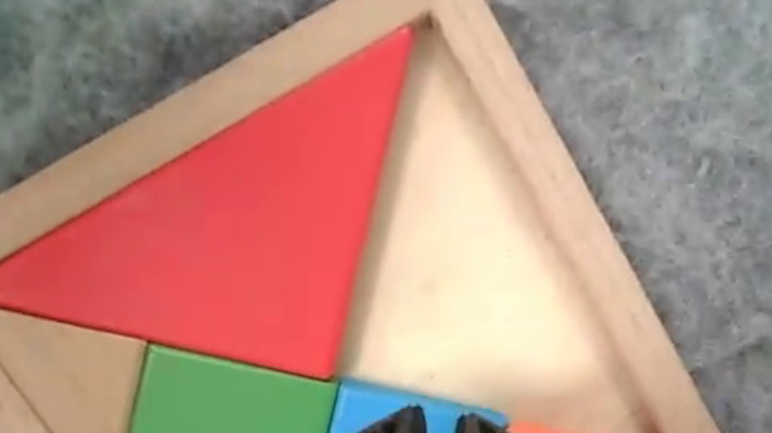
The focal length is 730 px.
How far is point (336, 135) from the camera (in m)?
0.14
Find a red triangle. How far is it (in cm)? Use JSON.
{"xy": [225, 256], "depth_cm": 13.8}
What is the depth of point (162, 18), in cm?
14.0
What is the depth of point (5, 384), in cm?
13.7
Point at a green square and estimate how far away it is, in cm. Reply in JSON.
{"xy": [222, 430], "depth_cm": 14.2}
